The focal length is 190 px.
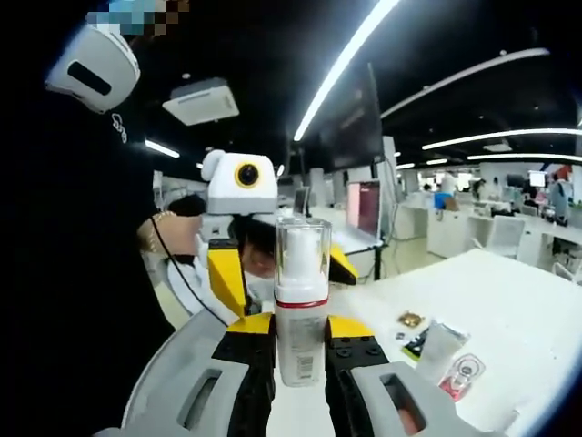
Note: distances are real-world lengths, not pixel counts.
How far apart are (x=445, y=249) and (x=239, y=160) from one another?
3080 millimetres

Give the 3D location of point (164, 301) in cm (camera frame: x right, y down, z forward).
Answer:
(-183.0, 98.7, 191.2)

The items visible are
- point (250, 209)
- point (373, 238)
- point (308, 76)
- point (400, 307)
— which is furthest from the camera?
point (308, 76)

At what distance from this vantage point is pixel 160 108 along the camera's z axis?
6.761 ft

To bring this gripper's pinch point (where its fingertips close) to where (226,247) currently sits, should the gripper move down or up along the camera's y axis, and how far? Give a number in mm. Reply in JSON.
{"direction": "up", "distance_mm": 41}

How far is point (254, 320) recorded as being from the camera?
9.2 centimetres

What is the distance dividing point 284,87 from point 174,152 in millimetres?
3389

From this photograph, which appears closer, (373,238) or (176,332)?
(176,332)

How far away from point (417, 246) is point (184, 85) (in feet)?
15.21

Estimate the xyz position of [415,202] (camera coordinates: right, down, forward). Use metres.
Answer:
(2.086, -0.454, 3.114)

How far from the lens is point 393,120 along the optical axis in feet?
11.95

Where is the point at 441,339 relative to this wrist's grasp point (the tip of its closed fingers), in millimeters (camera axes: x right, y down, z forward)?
(148, 73, 21)

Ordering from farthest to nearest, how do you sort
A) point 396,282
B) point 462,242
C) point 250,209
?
point 462,242
point 396,282
point 250,209

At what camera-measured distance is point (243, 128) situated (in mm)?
3721

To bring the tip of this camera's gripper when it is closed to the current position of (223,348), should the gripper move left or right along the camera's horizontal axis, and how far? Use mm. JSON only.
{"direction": "left", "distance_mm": 46}

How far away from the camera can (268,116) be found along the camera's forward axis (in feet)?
10.90

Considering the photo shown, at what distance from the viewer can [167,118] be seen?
2511 mm

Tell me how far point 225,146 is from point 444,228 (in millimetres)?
5066

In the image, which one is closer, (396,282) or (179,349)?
(179,349)

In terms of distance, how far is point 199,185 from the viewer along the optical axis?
4.84 meters

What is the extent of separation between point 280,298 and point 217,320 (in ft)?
0.95

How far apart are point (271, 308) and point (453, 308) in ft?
1.87

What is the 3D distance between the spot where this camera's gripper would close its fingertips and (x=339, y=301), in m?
0.49

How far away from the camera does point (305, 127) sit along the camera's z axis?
3740mm

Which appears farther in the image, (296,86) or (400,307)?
(296,86)

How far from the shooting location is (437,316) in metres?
0.39

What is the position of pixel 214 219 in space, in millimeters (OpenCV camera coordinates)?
(-90, -7, 182)
